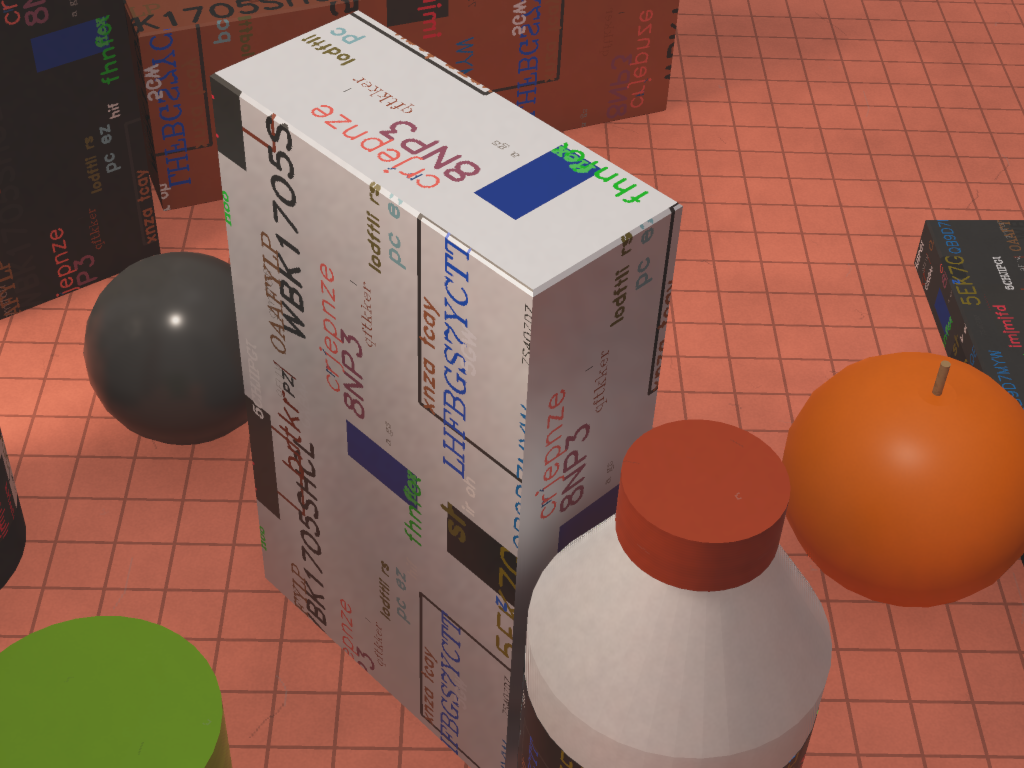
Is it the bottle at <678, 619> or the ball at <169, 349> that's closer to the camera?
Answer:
The bottle.
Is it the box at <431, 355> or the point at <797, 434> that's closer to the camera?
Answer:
The box at <431, 355>.
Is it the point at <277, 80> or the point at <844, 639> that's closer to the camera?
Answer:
The point at <277, 80>.
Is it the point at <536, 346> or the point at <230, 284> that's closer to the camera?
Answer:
The point at <536, 346>.
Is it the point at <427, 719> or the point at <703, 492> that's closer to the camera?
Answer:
The point at <703, 492>.
